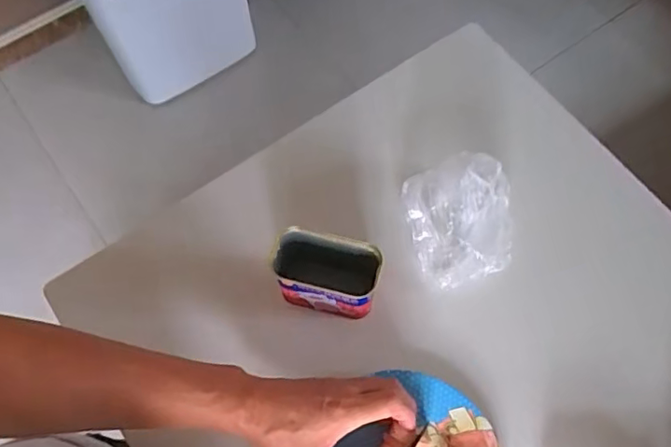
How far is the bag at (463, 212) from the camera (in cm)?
55.8
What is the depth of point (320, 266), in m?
0.501
